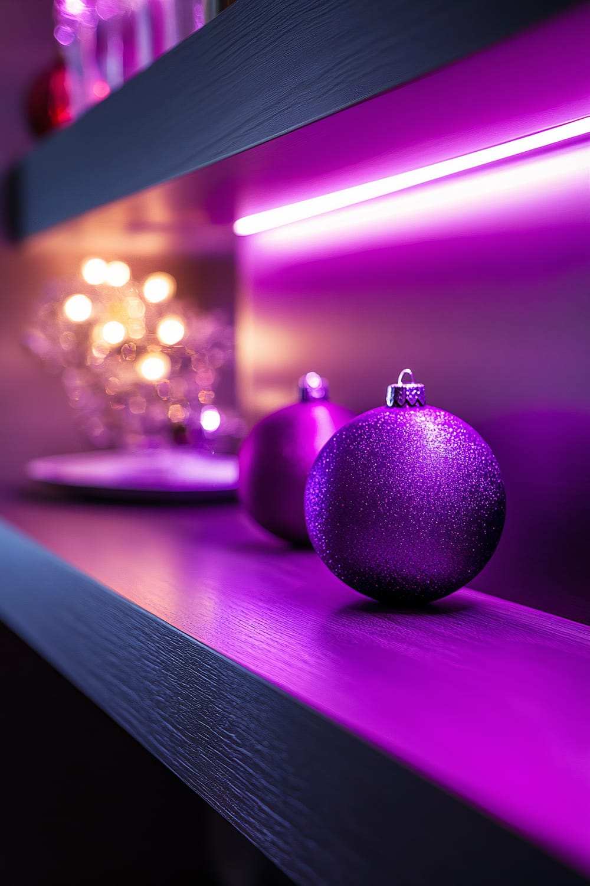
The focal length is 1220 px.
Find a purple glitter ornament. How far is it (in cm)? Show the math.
Location: (406, 501)
Endpoints: (400, 603), (409, 371)
Size in the image = √((409 - 400)² + (603 - 371)²) = 232 px
Real size ≈ 9.3 cm
Distance = focal length × real size / size in the image = 1220 × 9.3 / 232 = 48.9 cm
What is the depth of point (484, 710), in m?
0.435
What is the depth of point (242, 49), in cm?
52.8
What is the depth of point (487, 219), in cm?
54.8
